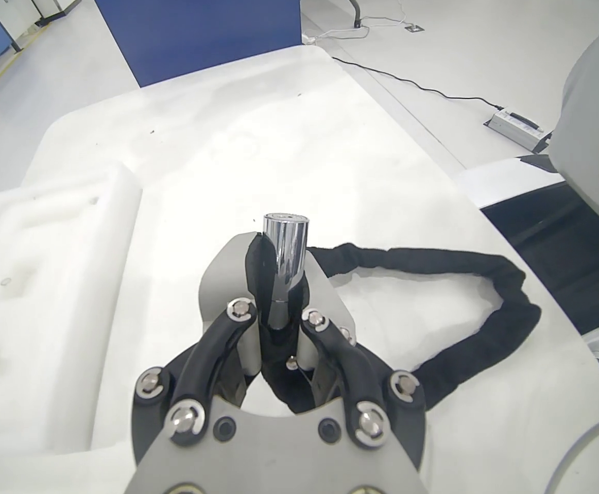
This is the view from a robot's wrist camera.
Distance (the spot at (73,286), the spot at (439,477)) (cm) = 32.4
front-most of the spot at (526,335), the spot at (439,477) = spot at (439,477)
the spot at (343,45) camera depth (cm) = 191.0
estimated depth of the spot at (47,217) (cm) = 26.6
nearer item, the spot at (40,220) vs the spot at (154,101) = spot at (40,220)
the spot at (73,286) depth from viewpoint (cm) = 20.1
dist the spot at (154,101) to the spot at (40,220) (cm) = 32.2
